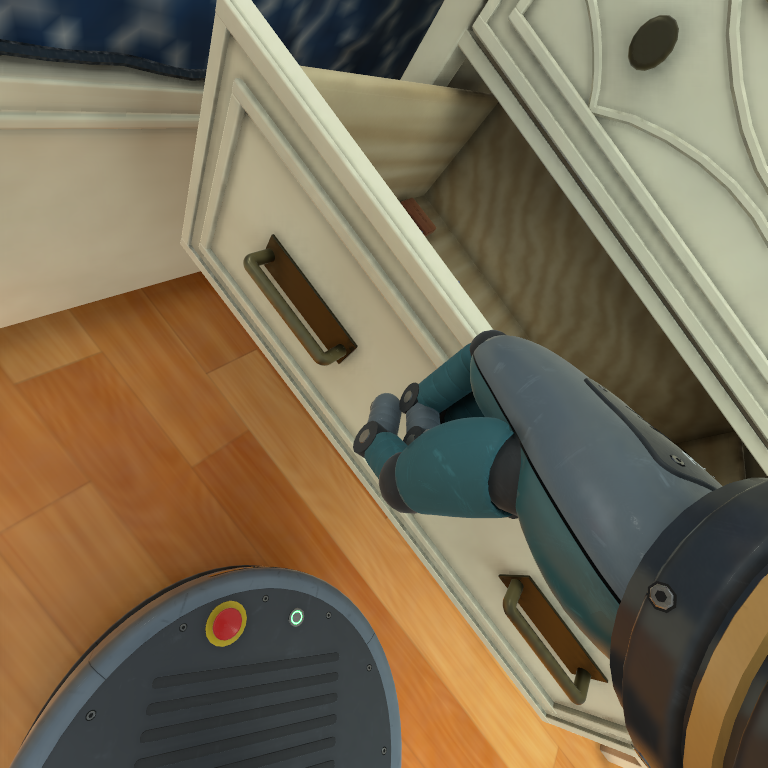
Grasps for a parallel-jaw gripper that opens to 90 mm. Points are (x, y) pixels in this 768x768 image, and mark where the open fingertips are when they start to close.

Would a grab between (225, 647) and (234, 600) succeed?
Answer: Yes

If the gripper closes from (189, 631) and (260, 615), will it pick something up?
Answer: Yes

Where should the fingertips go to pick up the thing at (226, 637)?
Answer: [[210, 649], [241, 599]]

